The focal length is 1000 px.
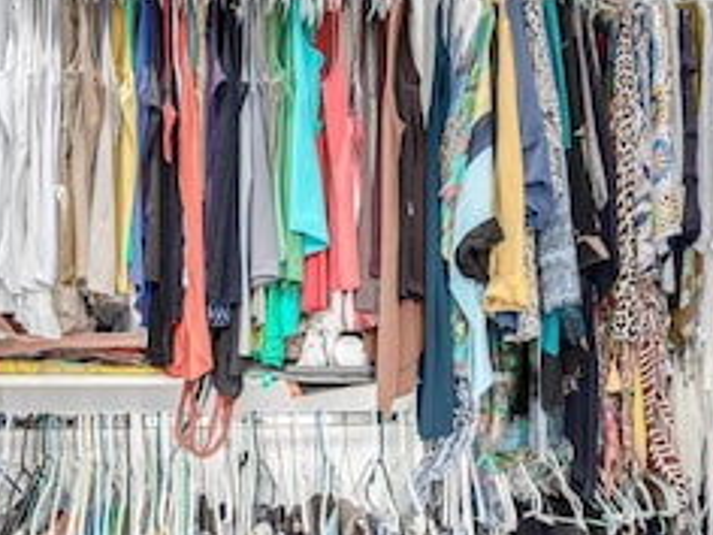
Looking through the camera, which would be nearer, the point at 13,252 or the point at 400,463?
the point at 13,252

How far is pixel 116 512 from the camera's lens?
6.87 ft

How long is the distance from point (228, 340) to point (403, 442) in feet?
1.85

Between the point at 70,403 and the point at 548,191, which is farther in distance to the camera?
the point at 70,403

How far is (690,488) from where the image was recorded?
212 centimetres

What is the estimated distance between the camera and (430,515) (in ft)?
7.16

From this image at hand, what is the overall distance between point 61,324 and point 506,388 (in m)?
0.94

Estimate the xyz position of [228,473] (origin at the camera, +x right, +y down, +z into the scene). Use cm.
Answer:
(-29, 47, 227)

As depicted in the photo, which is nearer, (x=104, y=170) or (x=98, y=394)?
(x=104, y=170)

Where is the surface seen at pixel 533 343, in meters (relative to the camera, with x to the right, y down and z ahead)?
(0.38, 0.16, 2.13)

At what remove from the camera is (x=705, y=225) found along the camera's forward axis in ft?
6.70

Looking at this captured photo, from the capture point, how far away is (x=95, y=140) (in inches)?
81.1

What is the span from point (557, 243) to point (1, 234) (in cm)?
110

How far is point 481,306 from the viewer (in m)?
2.01

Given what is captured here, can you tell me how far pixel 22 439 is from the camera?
7.34 ft

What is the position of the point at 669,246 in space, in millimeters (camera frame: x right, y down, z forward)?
(641, -40, 2054)

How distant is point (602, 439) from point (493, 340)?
32 centimetres

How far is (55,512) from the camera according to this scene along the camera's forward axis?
2091mm

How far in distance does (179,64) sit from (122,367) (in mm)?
636

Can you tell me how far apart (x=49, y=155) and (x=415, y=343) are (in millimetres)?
822

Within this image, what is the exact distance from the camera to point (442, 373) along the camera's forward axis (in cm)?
205
